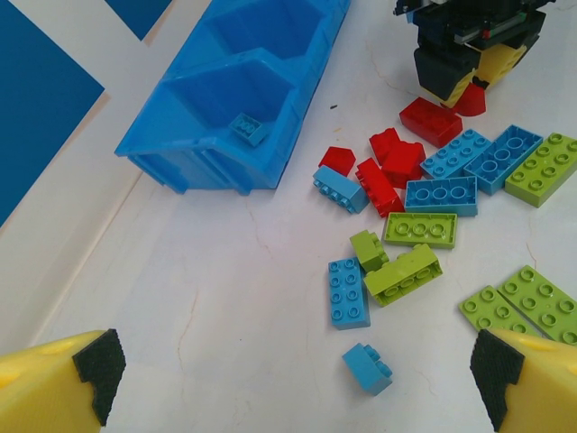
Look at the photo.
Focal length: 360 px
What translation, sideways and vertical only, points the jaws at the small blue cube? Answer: right: 2.3 inches / down: 6.2 inches
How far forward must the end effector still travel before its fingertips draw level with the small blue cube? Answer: 5.2 inches
